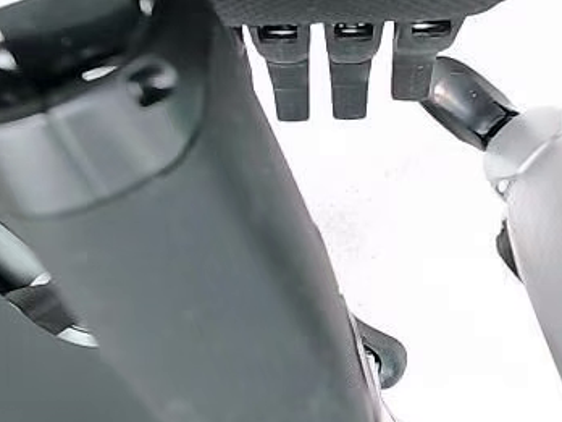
In camera coordinates, the spot at (92, 159) has a depth of 5 cm.
In camera coordinates, the spot at (288, 256) has a depth of 6 cm.
In camera coordinates, the spot at (470, 196) has a depth of 56 cm.
In camera coordinates, the spot at (461, 131) has a depth of 52 cm.
In camera coordinates, the spot at (430, 375) has a depth of 63 cm.
In camera coordinates, the spot at (423, 233) has a depth of 58 cm.
From where the picture was taken, the spot at (446, 341) is about 61 cm away.
